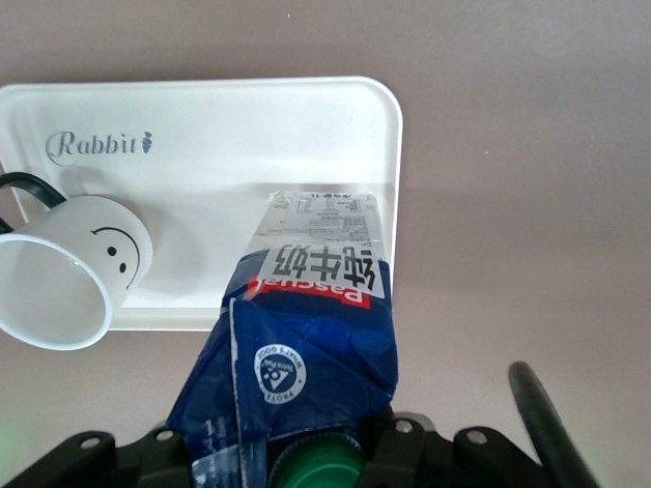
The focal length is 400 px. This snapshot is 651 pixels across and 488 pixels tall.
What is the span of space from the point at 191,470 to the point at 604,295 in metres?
0.395

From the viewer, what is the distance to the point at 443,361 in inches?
15.91

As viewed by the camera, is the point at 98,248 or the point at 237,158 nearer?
the point at 98,248

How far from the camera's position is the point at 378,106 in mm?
290

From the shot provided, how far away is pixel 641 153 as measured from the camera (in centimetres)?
30.2

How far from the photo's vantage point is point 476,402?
43.0 cm

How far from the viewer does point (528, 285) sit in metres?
0.360

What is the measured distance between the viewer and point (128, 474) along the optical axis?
0.335 feet

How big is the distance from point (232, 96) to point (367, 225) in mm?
152

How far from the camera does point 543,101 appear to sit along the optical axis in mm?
288

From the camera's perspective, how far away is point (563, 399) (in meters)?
0.424

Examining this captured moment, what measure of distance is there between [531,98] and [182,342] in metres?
0.375

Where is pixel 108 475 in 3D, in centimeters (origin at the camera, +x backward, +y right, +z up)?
(-10.0, -5.4, -5.8)

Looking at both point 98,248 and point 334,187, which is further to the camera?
point 334,187

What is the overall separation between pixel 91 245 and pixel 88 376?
233 mm

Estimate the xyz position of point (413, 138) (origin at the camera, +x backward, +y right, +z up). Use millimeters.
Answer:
(-303, 66, 80)

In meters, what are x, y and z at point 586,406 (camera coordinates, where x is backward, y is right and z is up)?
(-0.428, 0.283, -0.176)

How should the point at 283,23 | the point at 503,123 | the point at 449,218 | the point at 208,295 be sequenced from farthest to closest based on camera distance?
the point at 208,295 > the point at 449,218 > the point at 503,123 > the point at 283,23

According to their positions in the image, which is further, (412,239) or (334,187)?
(412,239)

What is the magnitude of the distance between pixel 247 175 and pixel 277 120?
0.050 metres

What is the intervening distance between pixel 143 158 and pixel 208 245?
3.42 inches

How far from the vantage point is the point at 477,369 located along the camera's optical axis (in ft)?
1.338

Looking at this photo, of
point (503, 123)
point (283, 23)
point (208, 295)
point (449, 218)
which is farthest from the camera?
point (208, 295)
